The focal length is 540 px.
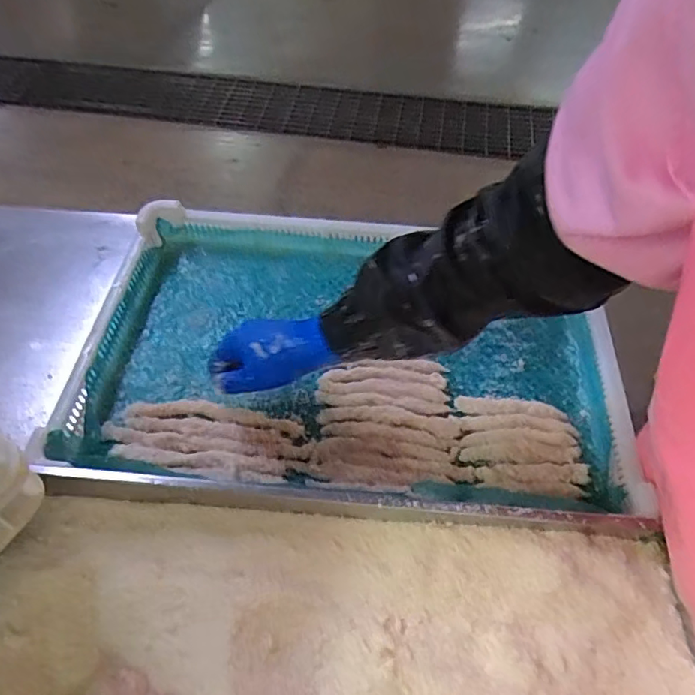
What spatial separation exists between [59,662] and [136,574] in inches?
3.48

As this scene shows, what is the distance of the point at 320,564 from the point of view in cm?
48.8

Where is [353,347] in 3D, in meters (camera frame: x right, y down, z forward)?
(0.006, 0.000, 0.488)

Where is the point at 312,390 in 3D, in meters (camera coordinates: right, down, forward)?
(-0.039, 0.048, 0.610)

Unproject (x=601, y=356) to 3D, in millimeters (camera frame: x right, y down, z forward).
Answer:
(285, 11, 610)

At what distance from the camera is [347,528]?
0.499m

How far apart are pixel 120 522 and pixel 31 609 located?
9.5cm

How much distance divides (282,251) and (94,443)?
0.333 m

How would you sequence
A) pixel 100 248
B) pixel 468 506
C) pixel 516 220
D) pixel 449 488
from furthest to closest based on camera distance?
pixel 100 248 > pixel 449 488 > pixel 468 506 > pixel 516 220

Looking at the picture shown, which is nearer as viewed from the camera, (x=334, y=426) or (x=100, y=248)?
(x=334, y=426)

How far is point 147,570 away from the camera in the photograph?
1.587 ft

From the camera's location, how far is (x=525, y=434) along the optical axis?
57.5 centimetres

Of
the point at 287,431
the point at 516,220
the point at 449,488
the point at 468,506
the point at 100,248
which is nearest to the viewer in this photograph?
the point at 516,220

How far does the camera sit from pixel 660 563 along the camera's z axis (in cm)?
47.5

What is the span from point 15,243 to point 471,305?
0.683m

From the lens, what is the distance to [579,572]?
463 mm

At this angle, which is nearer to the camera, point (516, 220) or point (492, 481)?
point (516, 220)

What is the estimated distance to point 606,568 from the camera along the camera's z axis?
464 mm

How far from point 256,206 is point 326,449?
231.1 centimetres

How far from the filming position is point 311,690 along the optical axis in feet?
1.505

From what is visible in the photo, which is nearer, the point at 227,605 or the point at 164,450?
the point at 227,605

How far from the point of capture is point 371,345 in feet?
1.595

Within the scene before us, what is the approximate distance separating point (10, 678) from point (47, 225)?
1.989 ft
